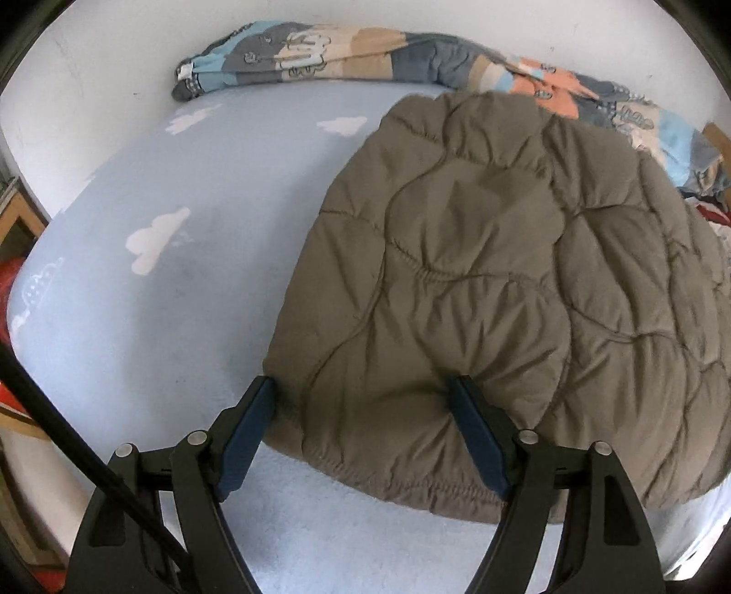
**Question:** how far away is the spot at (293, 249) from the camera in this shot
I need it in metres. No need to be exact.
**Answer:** Depth: 0.25 metres.

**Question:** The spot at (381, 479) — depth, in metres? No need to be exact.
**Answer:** Depth: 0.11 metres.

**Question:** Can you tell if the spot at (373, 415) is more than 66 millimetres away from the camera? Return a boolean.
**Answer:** true

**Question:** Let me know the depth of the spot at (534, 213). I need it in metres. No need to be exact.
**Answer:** 0.14 metres or so.

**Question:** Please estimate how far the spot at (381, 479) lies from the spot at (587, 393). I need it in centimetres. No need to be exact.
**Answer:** The distance is about 10 centimetres.

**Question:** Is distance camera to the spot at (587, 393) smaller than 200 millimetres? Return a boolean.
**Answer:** true

